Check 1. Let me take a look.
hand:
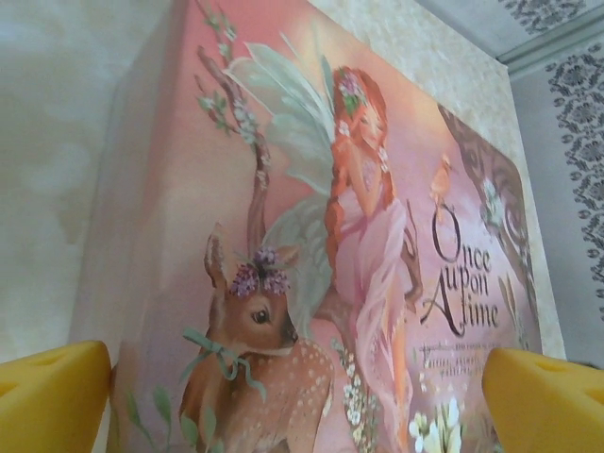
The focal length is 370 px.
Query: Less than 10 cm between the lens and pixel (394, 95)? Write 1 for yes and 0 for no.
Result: 0
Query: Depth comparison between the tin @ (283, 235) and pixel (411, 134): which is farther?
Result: pixel (411, 134)
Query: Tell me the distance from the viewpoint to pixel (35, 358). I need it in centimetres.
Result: 8.1
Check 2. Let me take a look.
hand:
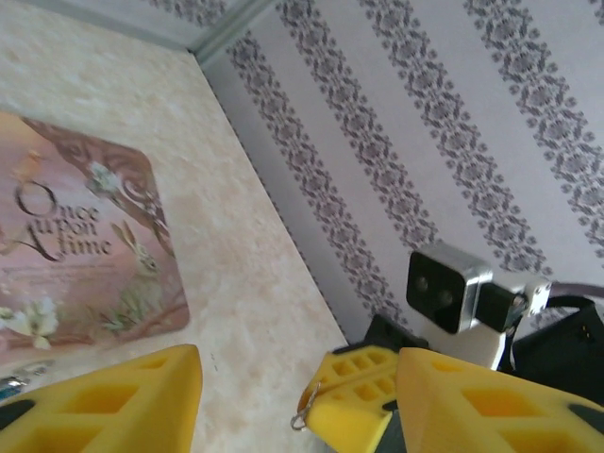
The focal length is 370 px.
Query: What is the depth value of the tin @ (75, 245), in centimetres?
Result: 26.5
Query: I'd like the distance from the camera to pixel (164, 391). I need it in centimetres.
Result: 6.9
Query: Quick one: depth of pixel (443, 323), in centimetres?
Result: 21.3
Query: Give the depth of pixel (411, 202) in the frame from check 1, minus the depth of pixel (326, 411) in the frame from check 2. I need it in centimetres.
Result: -2.4
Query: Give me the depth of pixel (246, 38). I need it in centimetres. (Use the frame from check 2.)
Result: 74.4
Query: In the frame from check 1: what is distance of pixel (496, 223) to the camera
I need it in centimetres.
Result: 20.9
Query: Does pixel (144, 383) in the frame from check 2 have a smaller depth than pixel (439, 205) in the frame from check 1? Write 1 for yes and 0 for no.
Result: 1
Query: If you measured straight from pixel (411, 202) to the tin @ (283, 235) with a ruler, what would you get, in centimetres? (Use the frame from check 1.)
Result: 7.3
